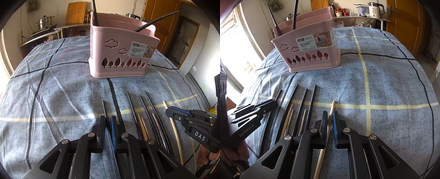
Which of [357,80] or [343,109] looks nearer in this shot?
[343,109]

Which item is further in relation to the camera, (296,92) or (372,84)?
(296,92)

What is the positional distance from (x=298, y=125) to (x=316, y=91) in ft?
0.229

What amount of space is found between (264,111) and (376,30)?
0.550 metres

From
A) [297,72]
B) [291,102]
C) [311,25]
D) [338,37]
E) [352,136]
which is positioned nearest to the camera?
[352,136]

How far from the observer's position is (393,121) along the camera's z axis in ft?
0.318

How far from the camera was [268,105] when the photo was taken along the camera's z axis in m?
0.136

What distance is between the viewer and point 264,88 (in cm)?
20.7

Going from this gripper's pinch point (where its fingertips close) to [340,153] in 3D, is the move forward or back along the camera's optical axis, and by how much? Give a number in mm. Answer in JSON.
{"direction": "back", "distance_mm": 36}

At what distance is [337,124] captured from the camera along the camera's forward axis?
8.7 cm

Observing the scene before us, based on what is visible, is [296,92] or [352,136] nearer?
[352,136]

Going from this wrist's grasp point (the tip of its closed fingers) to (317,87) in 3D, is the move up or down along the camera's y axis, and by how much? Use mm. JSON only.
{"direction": "up", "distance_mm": 45}

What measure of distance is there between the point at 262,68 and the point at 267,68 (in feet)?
0.188

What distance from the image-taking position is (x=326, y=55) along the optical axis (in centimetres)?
17.3

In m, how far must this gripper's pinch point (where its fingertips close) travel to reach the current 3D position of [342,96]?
0.039

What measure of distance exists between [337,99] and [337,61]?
97mm

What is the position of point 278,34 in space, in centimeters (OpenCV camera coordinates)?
(-13.2, -15.1, 15.4)

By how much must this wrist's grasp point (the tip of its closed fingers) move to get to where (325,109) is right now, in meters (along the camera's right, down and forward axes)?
(-0.008, -0.008, 0.006)

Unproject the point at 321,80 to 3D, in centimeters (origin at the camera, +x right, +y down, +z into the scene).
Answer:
(-1.6, -2.5, 17.3)

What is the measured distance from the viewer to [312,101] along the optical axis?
14.8 cm

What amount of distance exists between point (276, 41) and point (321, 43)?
0.105 meters

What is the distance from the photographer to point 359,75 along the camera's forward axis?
15.8cm

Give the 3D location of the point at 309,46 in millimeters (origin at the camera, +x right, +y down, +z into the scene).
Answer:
(-41, -95, 154)

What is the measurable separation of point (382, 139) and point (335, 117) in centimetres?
7.8

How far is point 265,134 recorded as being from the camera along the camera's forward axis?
0.411 feet

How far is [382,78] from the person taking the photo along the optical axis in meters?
0.141

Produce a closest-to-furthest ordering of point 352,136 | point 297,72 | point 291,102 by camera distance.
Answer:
point 352,136, point 291,102, point 297,72
